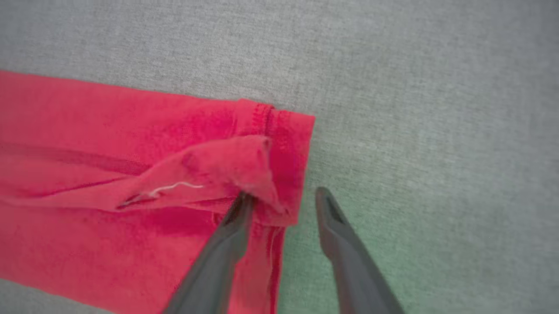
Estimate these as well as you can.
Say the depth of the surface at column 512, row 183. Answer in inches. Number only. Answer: 4.3
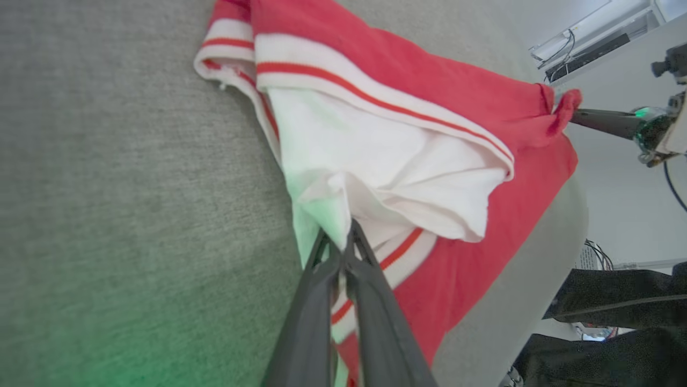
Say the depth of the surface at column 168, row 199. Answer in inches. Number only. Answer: 3.7
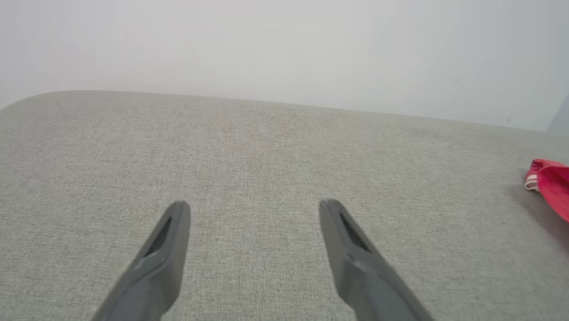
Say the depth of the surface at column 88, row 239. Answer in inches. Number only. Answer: 8.8
